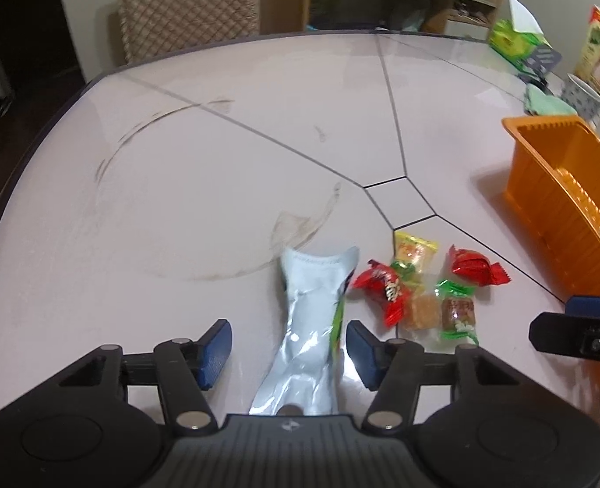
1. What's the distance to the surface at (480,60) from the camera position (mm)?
492 mm
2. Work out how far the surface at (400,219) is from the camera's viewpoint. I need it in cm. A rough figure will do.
24 cm
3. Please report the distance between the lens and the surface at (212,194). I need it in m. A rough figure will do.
0.24 m
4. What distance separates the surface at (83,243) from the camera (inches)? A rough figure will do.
8 in
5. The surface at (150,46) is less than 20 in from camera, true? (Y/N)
N
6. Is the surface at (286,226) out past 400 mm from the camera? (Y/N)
N
